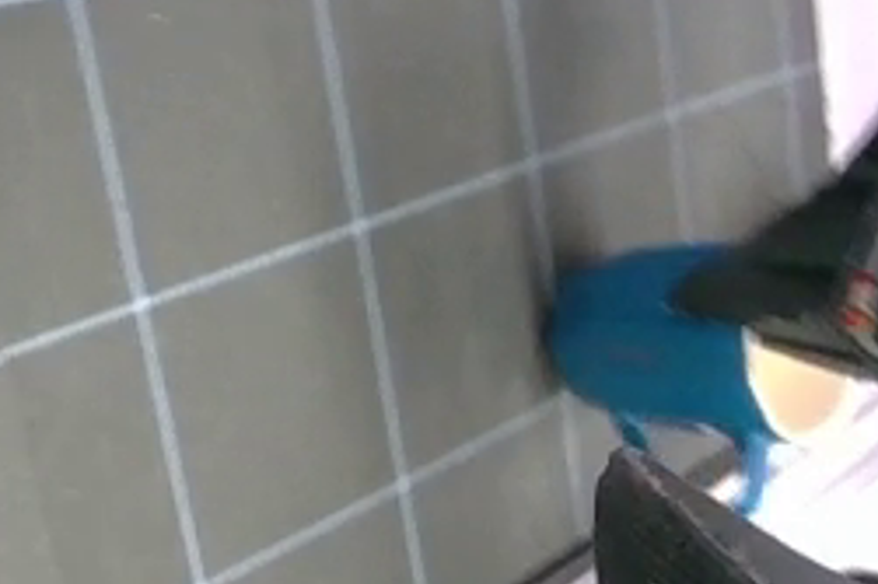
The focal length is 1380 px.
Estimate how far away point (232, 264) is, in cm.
49.8
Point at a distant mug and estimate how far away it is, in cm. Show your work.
Position in the image: (655, 351)
Endpoints: (579, 263), (789, 442)
Size in the image = sqrt((789 - 579)^2 + (442 - 263)^2) = 276 px
Actual size ≈ 11.8 cm
Distance = focal length * actual size / size in the image = 1380 * 11.8 / 276 = 59.0 cm
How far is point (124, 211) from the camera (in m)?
0.468
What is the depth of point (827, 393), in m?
0.554
